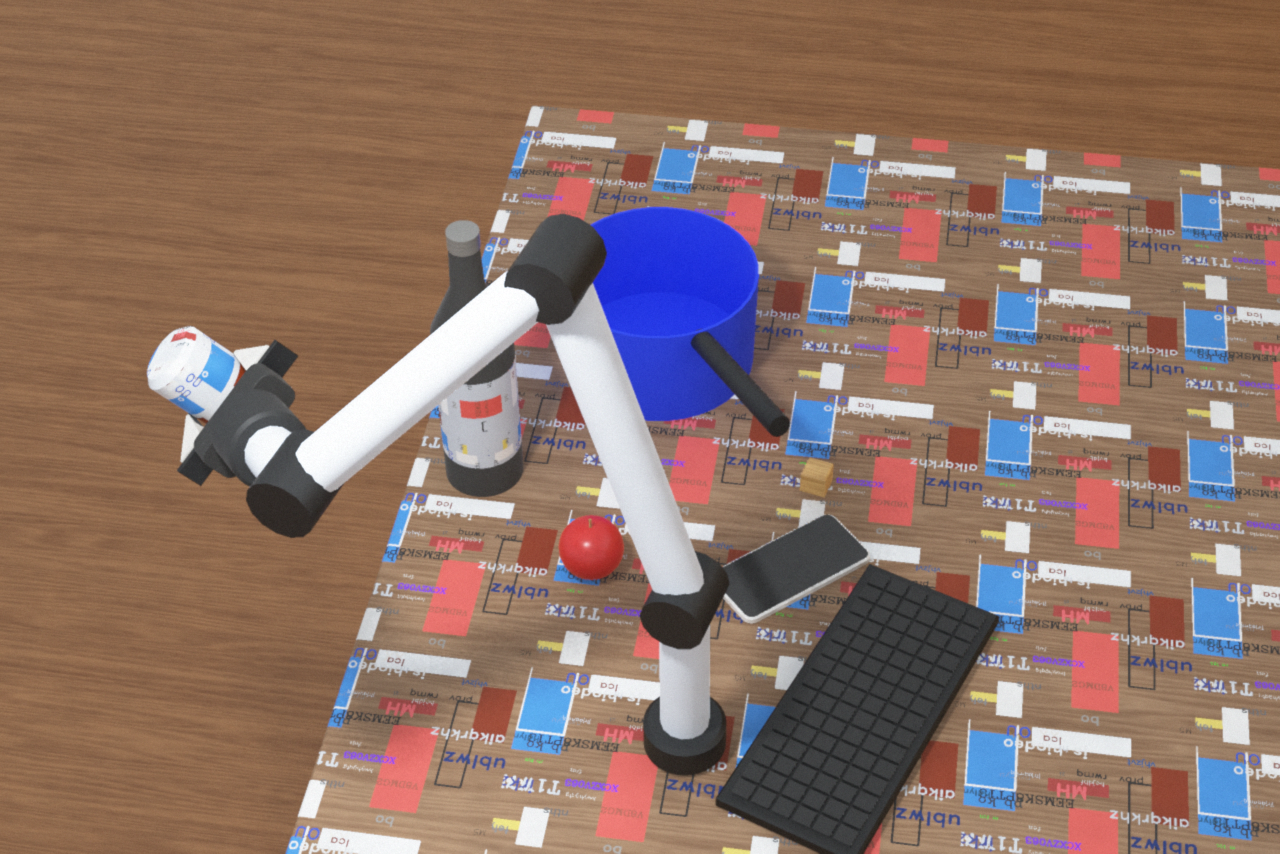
> Which is closer: the block at x=816, y=477, the spot at pixel x=121, y=593?
the block at x=816, y=477
> How long would a straight line from the phone at x=792, y=567 to the bottle at x=486, y=397 be?
approx. 0.32 metres
> Next, the distance between the keyboard at x=858, y=714 and the block at x=816, y=477.
approx. 0.28 metres
> Report the depth difference of the bottle at x=486, y=397 with respect to the spot at pixel x=607, y=429.
approx. 0.39 metres
